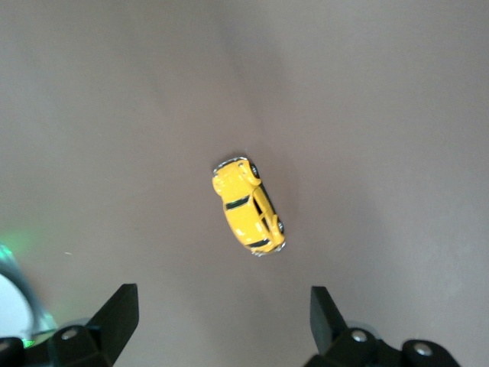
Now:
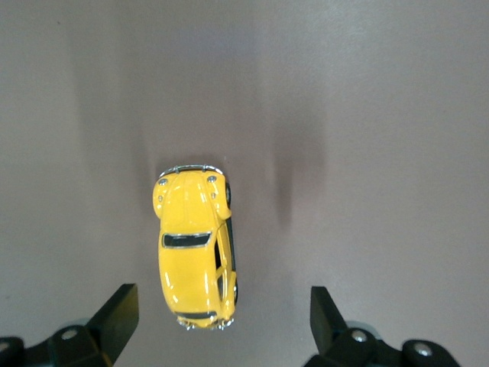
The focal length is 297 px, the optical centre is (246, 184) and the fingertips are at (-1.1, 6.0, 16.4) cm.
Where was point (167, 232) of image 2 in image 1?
[226, 202]
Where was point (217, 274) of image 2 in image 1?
[260, 217]
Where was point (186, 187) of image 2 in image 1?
[229, 174]
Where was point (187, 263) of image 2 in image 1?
[241, 215]
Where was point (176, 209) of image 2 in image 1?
[227, 188]
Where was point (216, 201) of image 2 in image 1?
[248, 176]
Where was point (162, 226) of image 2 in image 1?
[223, 200]
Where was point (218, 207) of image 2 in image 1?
[250, 179]
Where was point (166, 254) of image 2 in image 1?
[229, 213]
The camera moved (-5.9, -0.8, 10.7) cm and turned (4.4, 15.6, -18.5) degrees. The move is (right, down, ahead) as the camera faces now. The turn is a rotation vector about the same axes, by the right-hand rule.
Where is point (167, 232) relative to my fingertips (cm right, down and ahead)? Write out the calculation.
Match in image 1: (226, 202)
Lens distortion: small
Without the rotation = (226, 202) rotated by (-4.4, -15.6, 18.5) degrees = (133, 205)
Parallax in x = 133 - 167 = -34 px
Pixels from centre = 133 - 246 = -113 px
Depth = (focal length * move right - pixels from centre * move ahead) / parallax = (297 * (-5.9) - (-113) * 10.7) / (-34) = (-1752.3 - (-1209.1)) / (-34) = -543.2 / (-34) = 16.0 cm
Right of the camera = (x - centre x) * depth / focal length = (167 - 246) * 16.0 / 297 = -4.3 cm
Down from the camera = (y - centre y) * depth / focal length = (232 - 184) * 16.0 / 297 = 2.6 cm
From the fingertips = (right, down, depth) - fingertips = (-4.3, 2.6, 16.0) - (-1.1, 6.0, 16.4) = (-3.2, -3.4, -0.4) cm
Between the fingers? no
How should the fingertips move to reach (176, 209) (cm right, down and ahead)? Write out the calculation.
Match in image 1: (227, 188)
Lens distortion: small
Without the rotation = (227, 188) rotated by (-4.4, -15.6, 18.5) degrees = (139, 191)
Parallax in x = 139 - 176 = -37 px
Pixels from centre = 139 - 246 = -107 px
Depth = (focal length * move right - pixels from centre * move ahead) / parallax = (297 * (-5.9) - (-107) * 10.7) / (-37) = (-1752.3 - (-1144.9)) / (-37) = -607.4 / (-37) = 16.4 cm
Right of the camera = (x - centre x) * depth / focal length = (176 - 246) * 16.4 / 297 = -3.9 cm
Down from the camera = (y - centre y) * depth / focal length = (209 - 184) * 16.4 / 297 = 1.4 cm
From the fingertips = (right, down, depth) - fingertips = (-3.9, 1.4, 16.4) - (-1.1, 6.0, 16.4) = (-2.8, -4.6, 0.0) cm
Between the fingers? no
